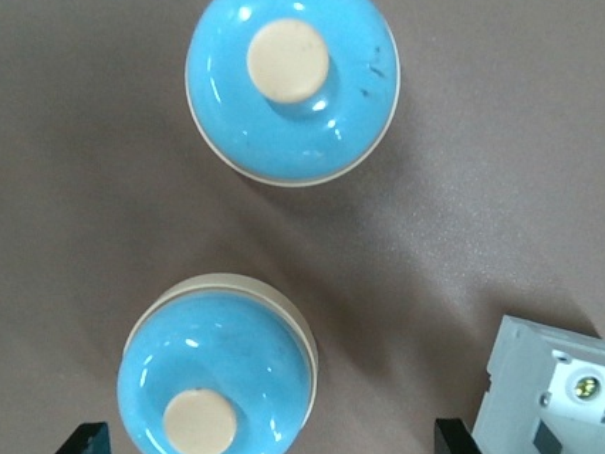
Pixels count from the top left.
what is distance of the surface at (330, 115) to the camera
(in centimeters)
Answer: 13.9 cm
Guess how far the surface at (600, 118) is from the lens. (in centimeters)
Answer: 17.1 cm
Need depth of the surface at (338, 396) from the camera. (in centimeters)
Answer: 18.7 cm
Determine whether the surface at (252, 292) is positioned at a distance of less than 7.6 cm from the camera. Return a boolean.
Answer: False
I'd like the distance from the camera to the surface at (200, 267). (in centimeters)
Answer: 18.3 cm
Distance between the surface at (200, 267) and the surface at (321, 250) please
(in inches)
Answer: 1.6 in
